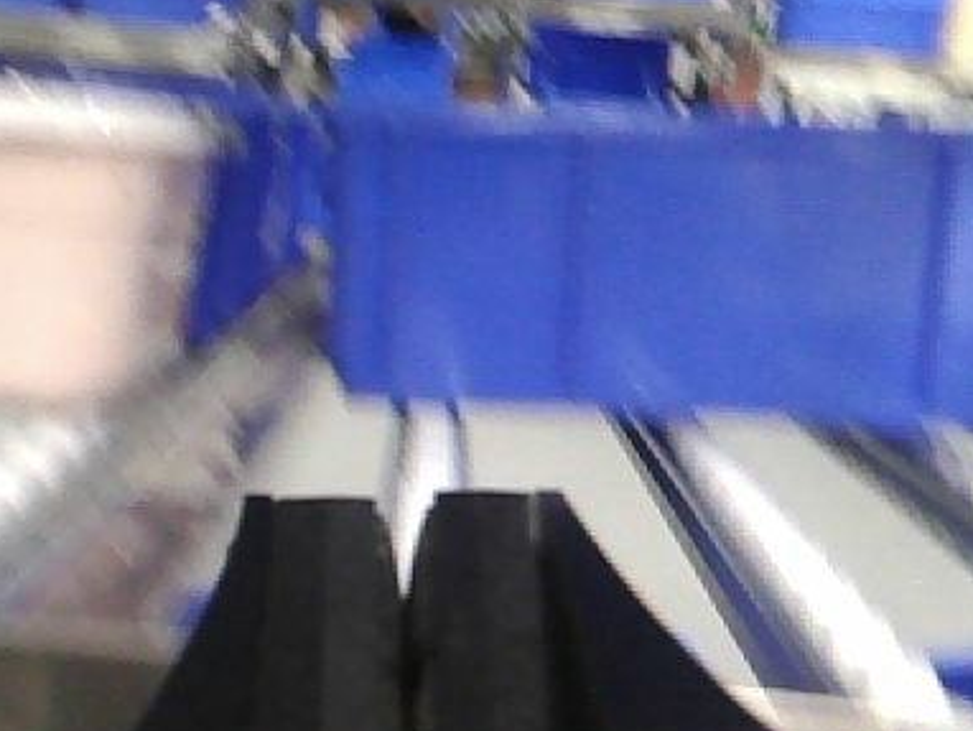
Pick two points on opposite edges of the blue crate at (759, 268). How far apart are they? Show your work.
Real size ≈ 14.9 cm
Edges: (752, 406), (768, 131)
Size in the image = sqrt((768 - 752)^2 + (406 - 131)^2) = 275 px
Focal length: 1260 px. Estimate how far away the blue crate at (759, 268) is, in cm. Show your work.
Distance = focal length * real size / size in the image = 1260 * 14.9 / 275 = 68.3 cm
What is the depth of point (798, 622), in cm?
46.0
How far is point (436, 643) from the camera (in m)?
0.096
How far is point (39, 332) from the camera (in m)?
0.565
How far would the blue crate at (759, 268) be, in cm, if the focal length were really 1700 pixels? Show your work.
Distance = focal length * real size / size in the image = 1700 * 14.9 / 275 = 92.1 cm
